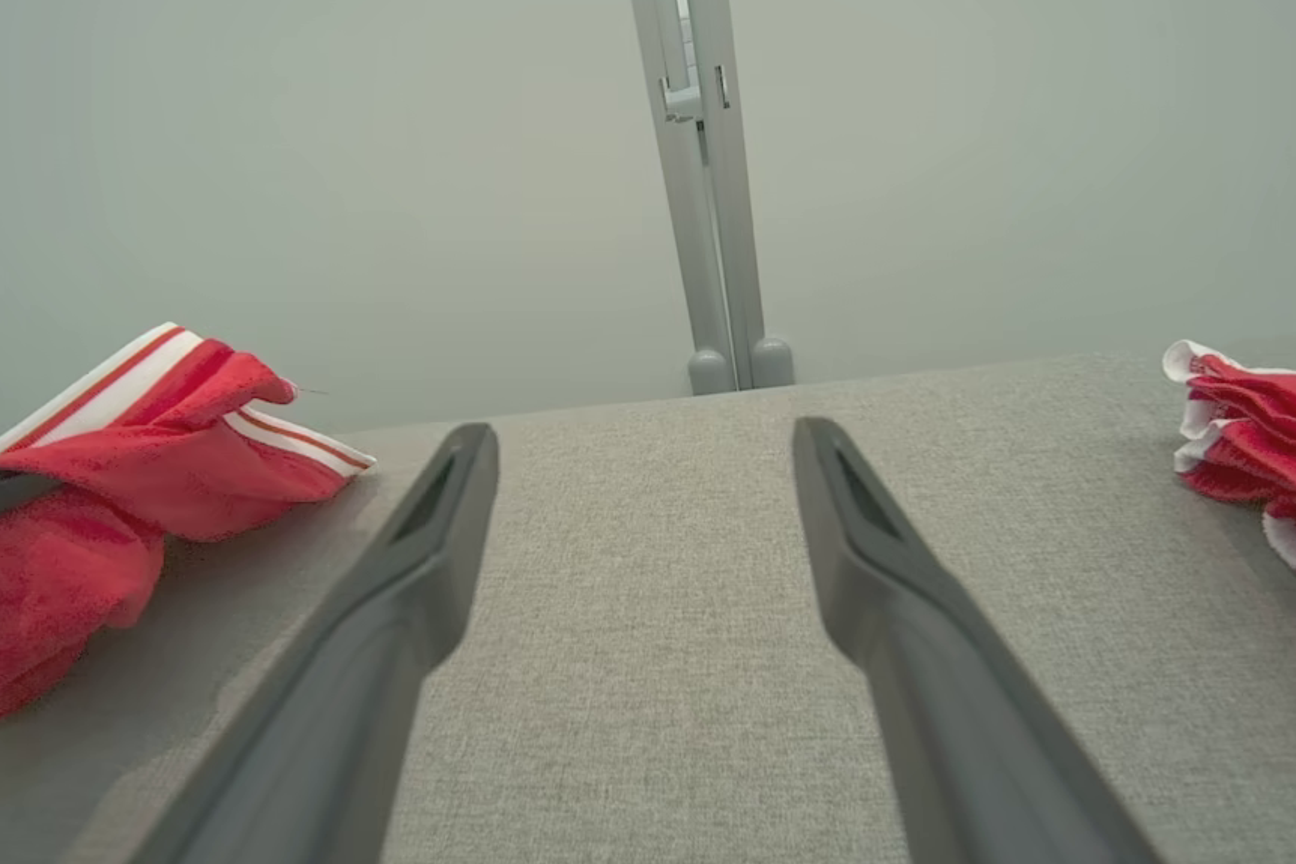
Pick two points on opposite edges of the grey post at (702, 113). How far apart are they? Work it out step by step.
Physical size ≈ 7.9 cm
Edges: (651, 122), (740, 108)
Size in the image = √((740 - 651)² + (122 - 108)²) = 90 px
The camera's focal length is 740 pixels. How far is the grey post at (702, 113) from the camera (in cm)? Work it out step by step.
Distance from the camera = focal length × physical size / size in the image = 740 × 7.9 / 90 = 65.0 cm
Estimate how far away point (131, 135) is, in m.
0.712
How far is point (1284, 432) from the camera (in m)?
0.240
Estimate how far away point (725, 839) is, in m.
0.210
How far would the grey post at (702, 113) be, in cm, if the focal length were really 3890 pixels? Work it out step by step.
Distance from the camera = focal length × physical size / size in the image = 3890 × 7.9 / 90 = 341.5 cm
